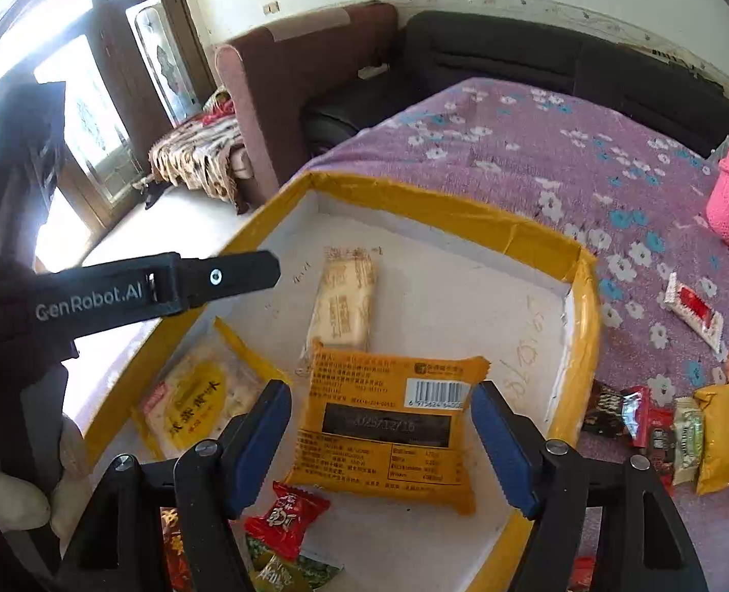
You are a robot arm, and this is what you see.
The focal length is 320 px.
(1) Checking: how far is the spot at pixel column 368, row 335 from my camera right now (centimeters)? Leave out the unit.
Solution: 18.5
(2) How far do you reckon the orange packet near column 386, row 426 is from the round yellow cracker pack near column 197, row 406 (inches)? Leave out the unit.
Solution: 4.3
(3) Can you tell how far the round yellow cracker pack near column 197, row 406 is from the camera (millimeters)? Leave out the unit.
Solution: 157
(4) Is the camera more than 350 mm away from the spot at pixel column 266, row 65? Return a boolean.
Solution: true
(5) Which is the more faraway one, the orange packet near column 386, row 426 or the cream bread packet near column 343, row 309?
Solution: cream bread packet
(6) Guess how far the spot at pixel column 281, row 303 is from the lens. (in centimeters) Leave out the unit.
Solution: 21.5
